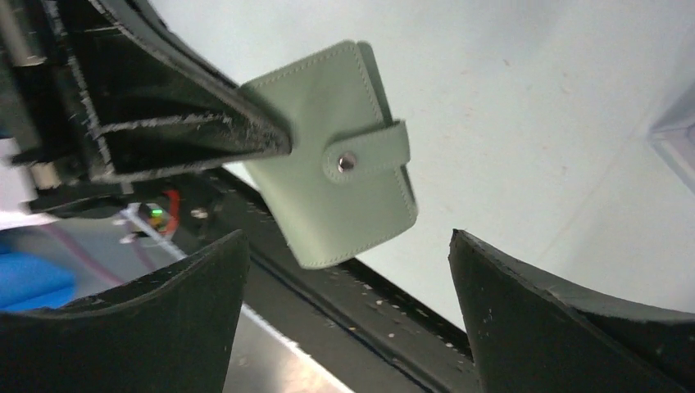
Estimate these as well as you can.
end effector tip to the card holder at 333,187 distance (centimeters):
4.3
